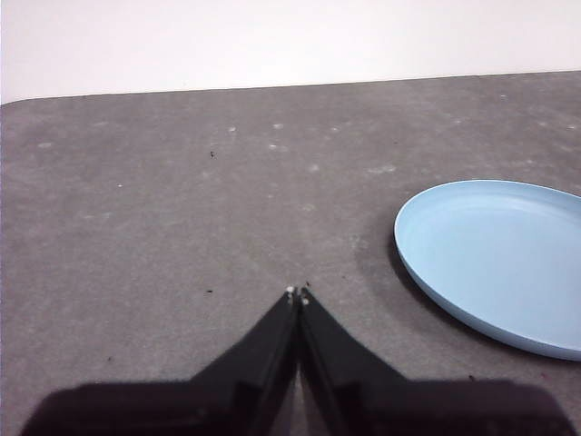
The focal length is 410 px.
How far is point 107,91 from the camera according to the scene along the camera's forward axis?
73.2cm

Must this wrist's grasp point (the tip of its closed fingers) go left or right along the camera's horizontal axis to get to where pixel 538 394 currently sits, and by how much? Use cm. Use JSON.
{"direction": "right", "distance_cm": 3.2}

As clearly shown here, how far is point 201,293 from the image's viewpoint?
0.305 meters

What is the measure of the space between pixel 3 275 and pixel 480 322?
349 millimetres

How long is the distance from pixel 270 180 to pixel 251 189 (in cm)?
2.9

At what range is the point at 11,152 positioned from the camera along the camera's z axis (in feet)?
1.702

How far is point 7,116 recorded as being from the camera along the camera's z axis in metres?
0.634

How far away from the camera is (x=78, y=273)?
324mm

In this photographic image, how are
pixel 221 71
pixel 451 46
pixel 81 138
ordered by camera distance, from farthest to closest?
pixel 451 46, pixel 221 71, pixel 81 138

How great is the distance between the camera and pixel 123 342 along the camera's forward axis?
267 millimetres

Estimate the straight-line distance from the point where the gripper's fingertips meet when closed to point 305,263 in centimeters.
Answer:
20.4

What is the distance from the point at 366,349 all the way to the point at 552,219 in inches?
14.04

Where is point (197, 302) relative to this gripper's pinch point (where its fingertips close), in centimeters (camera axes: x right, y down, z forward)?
(-7.2, 3.4, 16.5)

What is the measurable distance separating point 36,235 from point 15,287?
6.9cm

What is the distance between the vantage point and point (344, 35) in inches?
29.70

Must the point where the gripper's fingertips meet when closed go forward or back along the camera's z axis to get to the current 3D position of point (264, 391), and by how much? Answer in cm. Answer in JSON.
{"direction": "back", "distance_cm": 5.6}

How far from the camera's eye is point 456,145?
0.540 m

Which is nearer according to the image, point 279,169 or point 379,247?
point 379,247

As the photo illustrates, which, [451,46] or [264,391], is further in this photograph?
[451,46]

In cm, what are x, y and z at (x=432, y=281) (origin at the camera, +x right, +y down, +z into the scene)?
(10.1, 4.7, 31.0)

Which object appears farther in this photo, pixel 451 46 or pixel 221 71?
pixel 451 46

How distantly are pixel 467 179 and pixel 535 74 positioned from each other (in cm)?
53.7

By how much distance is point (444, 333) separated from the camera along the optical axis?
0.275 m

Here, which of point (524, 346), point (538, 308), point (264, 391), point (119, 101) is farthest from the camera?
point (119, 101)

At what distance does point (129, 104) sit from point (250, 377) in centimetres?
69.4

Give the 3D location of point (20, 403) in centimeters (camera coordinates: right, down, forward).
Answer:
(-15.6, 10.4, 23.1)

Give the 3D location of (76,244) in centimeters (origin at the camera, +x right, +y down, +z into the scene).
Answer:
(-18.9, 2.2, 35.5)
